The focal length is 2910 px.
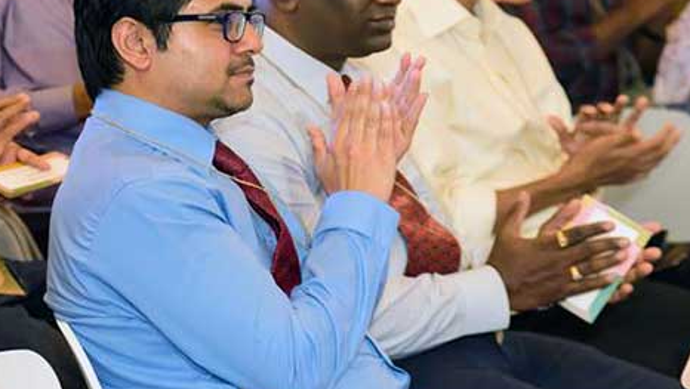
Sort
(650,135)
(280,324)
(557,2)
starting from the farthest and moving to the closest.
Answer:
(557,2) → (650,135) → (280,324)

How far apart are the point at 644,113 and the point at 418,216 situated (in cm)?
186

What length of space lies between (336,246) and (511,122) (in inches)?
79.9

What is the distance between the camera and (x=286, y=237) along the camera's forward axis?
3930 mm

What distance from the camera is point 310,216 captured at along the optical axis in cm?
448

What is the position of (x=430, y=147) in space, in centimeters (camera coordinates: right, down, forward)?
(16, -9, 544)

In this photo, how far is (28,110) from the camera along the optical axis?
5.36m

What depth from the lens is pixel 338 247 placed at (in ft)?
12.4

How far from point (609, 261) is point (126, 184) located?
1.75 meters

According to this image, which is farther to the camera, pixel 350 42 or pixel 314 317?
pixel 350 42

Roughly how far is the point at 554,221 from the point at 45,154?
95 centimetres

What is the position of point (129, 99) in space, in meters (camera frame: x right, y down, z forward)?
(-0.29, -0.13, 3.87)

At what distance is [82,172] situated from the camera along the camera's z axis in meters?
3.72

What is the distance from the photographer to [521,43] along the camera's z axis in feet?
20.2

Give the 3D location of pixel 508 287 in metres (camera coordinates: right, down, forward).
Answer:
(0.28, 0.16, 5.06)

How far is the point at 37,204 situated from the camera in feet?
18.3

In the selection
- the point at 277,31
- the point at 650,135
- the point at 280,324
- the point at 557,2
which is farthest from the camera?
the point at 557,2

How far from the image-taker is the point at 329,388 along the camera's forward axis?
11.9 feet

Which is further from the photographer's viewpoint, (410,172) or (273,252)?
(410,172)

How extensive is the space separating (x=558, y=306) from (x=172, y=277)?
2328 mm

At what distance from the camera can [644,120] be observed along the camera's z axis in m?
6.64

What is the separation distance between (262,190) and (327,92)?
0.76 metres
